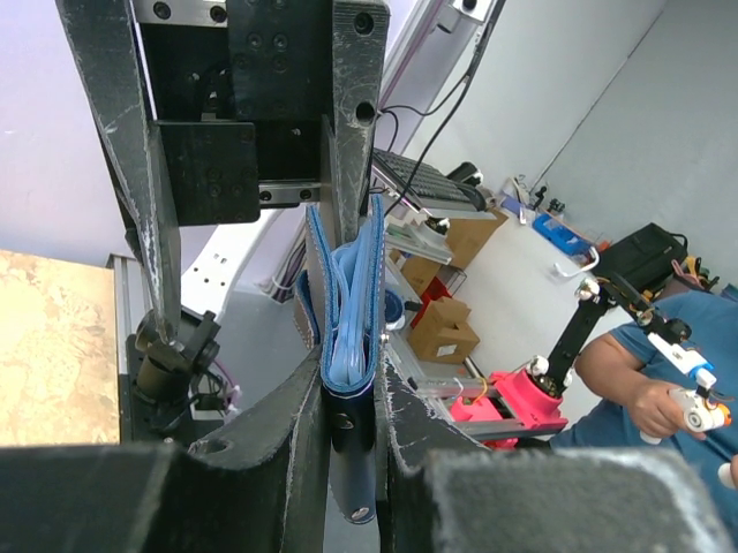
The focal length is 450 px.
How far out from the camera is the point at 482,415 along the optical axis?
3.125 ft

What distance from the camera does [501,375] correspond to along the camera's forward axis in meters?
1.055

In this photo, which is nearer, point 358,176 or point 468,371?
point 358,176

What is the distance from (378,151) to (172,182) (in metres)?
0.571

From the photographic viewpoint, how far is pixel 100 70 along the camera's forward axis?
14.7 centimetres

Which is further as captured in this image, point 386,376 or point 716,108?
point 716,108

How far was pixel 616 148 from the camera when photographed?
272.8 centimetres

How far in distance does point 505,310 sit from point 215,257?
2.590m

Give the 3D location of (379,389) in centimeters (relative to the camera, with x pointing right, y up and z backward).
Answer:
(0.1, -2.5, -10.3)

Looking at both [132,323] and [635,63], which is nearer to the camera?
[132,323]

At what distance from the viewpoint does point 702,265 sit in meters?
2.280

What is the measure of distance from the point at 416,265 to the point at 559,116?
131.6 cm

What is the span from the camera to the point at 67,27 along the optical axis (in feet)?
0.469

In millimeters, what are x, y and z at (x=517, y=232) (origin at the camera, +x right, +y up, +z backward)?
(919, 314, -2932)

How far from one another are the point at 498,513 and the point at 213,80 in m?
0.196

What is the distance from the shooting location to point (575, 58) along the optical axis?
258.7cm

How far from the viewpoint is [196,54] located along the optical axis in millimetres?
175

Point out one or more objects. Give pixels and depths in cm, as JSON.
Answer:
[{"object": "card holder", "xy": [349, 311], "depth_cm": 11.8}]
